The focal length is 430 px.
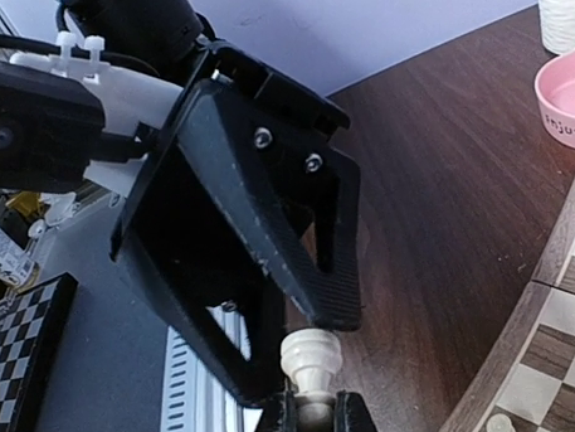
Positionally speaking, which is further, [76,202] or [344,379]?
[76,202]

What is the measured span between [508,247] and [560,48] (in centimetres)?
29.1

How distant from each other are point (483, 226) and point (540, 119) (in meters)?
0.149

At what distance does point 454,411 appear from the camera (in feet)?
0.739

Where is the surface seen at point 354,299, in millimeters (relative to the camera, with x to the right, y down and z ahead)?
(18, 22, 112)

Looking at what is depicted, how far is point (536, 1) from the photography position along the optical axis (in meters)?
0.583

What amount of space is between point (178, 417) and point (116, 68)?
0.308 m

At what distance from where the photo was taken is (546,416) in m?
0.193

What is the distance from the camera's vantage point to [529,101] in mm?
402

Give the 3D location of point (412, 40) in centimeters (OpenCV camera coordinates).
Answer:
(19.8, -27.8, 62.2)

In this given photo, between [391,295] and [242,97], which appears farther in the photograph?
[391,295]

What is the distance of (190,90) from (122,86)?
26mm

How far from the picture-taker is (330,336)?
0.108 metres

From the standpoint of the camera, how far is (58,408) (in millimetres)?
415

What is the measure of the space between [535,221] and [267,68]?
10.66 inches

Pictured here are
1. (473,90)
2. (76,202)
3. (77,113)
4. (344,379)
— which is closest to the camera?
(77,113)

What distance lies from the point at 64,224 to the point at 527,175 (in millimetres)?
775

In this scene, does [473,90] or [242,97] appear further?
[473,90]

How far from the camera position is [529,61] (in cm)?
44.7

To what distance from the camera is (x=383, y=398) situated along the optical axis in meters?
0.278

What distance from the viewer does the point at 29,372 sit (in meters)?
0.441

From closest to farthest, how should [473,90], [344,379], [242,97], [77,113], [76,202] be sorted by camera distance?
[77,113], [242,97], [344,379], [473,90], [76,202]

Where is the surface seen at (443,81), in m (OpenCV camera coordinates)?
(0.199, -0.171, 0.503)
